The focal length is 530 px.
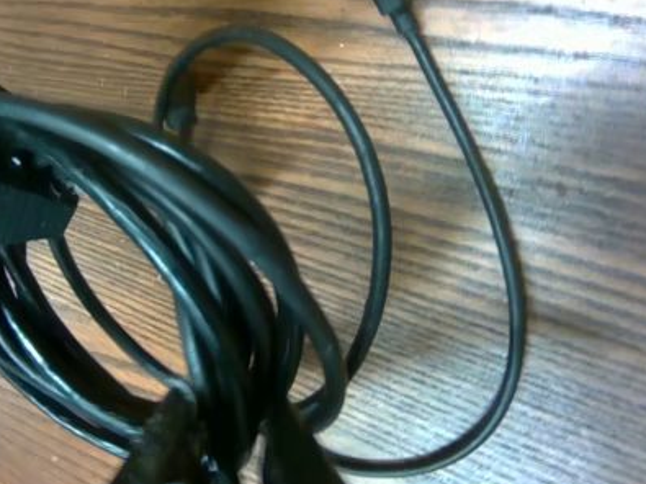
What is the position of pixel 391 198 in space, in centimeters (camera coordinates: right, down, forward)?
(1.8, -1.2, 15.1)

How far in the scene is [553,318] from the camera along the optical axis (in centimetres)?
13.9

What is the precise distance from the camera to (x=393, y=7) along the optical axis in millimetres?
139

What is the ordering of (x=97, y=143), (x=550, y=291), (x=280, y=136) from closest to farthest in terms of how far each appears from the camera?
(x=97, y=143)
(x=550, y=291)
(x=280, y=136)

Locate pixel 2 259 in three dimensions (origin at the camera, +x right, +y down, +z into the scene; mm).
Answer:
(-70, 4, 107)

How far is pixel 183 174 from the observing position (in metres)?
0.078

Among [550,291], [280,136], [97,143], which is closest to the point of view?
[97,143]

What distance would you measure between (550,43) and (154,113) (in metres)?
0.121

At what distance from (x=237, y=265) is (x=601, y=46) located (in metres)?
0.097

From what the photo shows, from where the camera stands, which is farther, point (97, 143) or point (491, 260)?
point (491, 260)

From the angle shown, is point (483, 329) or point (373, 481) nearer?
point (483, 329)

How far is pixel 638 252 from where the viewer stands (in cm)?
12.9

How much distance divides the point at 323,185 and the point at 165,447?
0.335ft

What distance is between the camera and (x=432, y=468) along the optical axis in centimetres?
15.9

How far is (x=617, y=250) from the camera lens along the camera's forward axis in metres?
0.131

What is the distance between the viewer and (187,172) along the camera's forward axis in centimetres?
7.9

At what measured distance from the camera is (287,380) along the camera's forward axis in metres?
0.097

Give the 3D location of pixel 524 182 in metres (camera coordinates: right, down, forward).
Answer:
(0.048, -0.015, 0.136)

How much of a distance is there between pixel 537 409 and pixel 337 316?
57mm

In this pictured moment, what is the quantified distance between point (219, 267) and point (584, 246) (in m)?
0.091

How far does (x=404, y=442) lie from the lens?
162 mm

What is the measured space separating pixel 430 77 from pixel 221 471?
10.5 centimetres
